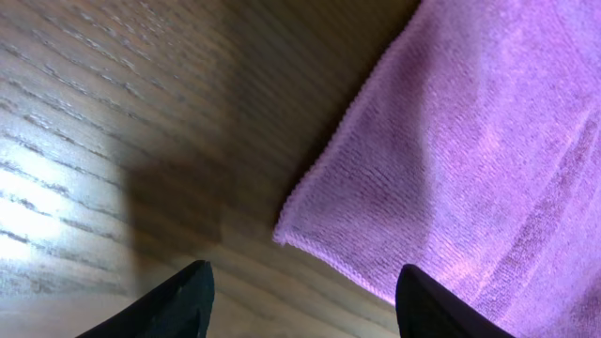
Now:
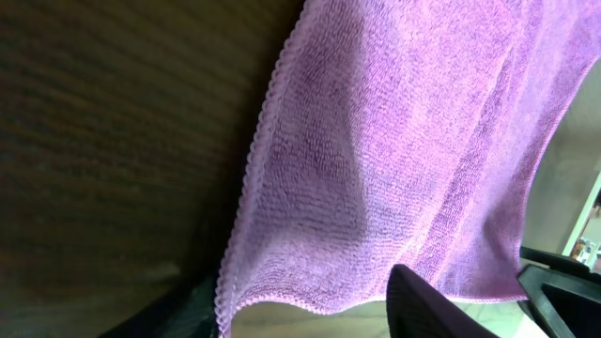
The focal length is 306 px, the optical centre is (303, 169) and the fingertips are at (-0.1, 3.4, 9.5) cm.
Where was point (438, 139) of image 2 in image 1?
[509, 172]
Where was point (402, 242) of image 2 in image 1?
[462, 254]
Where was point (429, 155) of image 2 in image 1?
[500, 185]
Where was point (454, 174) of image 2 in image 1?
[528, 219]
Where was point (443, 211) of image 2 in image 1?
[512, 255]
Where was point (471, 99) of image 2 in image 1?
[549, 146]
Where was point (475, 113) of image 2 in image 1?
[553, 161]
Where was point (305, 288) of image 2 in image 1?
[364, 261]
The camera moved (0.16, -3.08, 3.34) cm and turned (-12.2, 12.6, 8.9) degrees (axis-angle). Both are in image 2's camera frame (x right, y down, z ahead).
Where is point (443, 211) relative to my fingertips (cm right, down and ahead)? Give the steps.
Match in image 1: (512, 255)
Lens distortion: small
With the camera's turn undone = (512, 255) rotated by (12.2, -12.6, -8.9) degrees = (426, 158)
Parallax in y = 158 − 211 = -53 px
Pixels from centre = 158 − 169 = -11 px
Depth = (focal length × move down − pixels from centre × move ahead) / parallax = (306 × (-3.08) − (-11) × 3.34) / (-53) = (-942.48 − (-36.74)) / (-53) = -905.74 / (-53) = 17.1 cm
Right of the camera = (x − centre x) × depth / focal length = (443 − 303) × 17.1 / 306 = 7.8 cm
Down from the camera = (y − centre y) × depth / focal length = (211 − 169) × 17.1 / 306 = 2.3 cm
Offset = (right, down, depth) − fingertips = (7.8, 2.3, 17.1) − (-0.1, 3.4, 9.5) = (7.9, -1.1, 7.6) cm
Between the fingers? no
